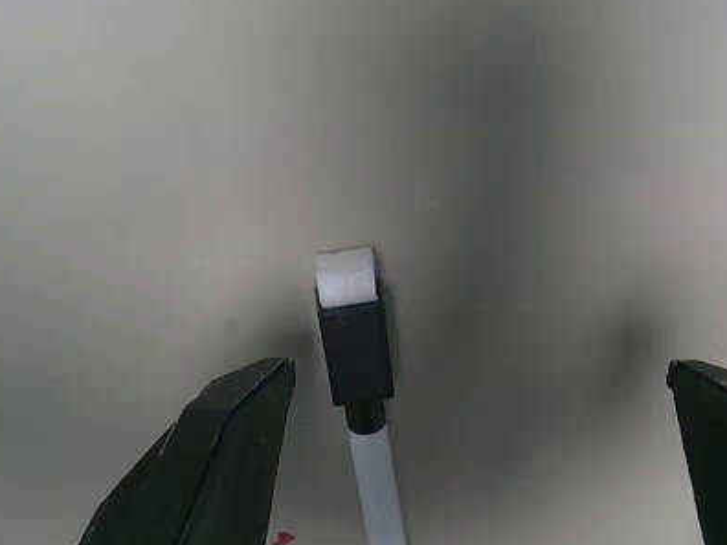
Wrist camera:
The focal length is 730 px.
[request] Work out whether the point at (450, 11) or the point at (320, 419) is the more distant one.
[reply] the point at (320, 419)
[request] Which of the point at (325, 487) or the point at (661, 32) is the shorter distance from the camera?
[reply] the point at (661, 32)
[request] What distance separates the point at (371, 456) from the point at (661, 32) in cm? Round it.
[reply] 10 centimeters
